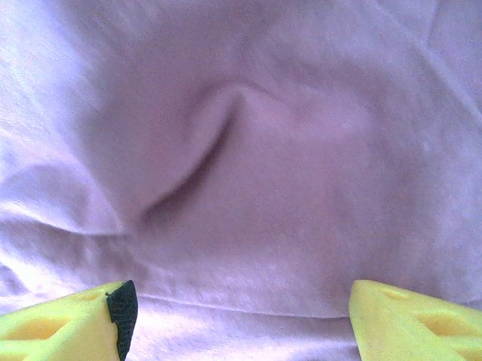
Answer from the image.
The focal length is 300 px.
1. how far in front of the tool tip is the fabric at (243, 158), along the approach
[m]
0.027
2. Is the pointing axis of your fingers within 0.02 metres of the fabric?
no
